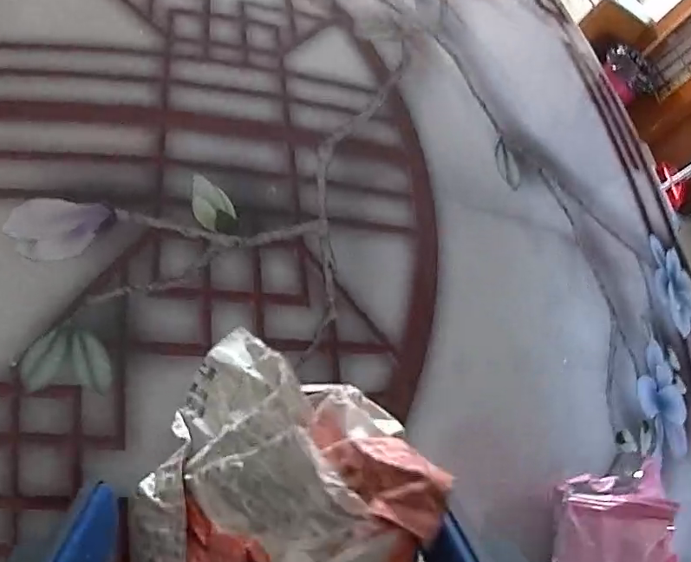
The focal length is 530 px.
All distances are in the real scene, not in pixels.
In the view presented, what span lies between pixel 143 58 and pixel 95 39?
0.024m

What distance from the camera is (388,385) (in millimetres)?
178

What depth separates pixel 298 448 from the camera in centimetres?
9.9

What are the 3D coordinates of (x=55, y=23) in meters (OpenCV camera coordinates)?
(-0.117, -0.115, 0.184)

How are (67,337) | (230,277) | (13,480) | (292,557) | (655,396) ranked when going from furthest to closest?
(655,396), (230,277), (67,337), (13,480), (292,557)

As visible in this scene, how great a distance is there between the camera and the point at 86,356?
5.45 inches

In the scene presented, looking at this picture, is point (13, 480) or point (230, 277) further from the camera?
point (230, 277)

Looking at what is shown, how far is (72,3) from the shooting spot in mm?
193

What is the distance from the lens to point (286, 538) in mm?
94

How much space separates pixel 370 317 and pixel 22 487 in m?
0.125

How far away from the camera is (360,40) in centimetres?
25.6

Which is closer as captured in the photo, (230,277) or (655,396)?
(230,277)

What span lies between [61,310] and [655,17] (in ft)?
9.676

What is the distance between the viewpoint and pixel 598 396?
0.738 feet

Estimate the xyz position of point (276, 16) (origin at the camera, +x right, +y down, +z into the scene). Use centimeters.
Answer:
(-2.9, -13.1, 23.9)

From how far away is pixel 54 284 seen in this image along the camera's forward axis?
14.3 centimetres

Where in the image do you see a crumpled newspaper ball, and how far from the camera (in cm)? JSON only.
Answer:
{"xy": [290, 499], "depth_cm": 9.7}

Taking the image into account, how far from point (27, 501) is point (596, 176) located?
0.332m
